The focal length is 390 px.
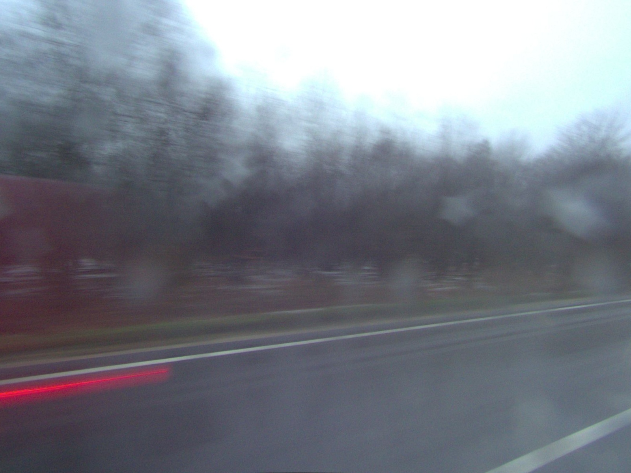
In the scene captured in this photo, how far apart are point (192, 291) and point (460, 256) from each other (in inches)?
876

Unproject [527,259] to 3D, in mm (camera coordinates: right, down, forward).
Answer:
(9796, 1031, 18352)

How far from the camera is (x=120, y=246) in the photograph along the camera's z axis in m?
2.00

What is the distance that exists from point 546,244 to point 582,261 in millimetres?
4143

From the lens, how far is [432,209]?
798 inches

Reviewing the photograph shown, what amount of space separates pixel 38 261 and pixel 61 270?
104mm

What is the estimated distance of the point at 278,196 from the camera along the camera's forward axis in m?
14.2

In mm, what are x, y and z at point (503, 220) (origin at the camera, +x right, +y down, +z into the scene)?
(9601, -814, 20258)

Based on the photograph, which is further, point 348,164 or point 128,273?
point 348,164

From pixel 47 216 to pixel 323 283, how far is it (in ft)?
37.7

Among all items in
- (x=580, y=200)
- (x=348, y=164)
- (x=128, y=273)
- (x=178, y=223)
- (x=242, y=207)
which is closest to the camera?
(x=128, y=273)

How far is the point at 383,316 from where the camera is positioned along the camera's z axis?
797 cm

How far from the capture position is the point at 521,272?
25680mm

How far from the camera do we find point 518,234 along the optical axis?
1913 centimetres

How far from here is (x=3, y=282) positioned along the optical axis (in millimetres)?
1683

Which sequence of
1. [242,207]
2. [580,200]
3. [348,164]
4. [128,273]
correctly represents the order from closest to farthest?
1. [128,273]
2. [242,207]
3. [348,164]
4. [580,200]

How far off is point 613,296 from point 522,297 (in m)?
2.37

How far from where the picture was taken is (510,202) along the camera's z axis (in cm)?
2356

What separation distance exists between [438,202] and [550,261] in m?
15.1

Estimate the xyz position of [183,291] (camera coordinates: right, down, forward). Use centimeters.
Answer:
(-73, 29, 213)

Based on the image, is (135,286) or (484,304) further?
(484,304)

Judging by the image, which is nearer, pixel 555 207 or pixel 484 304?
pixel 484 304

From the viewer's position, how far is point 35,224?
71.1 inches
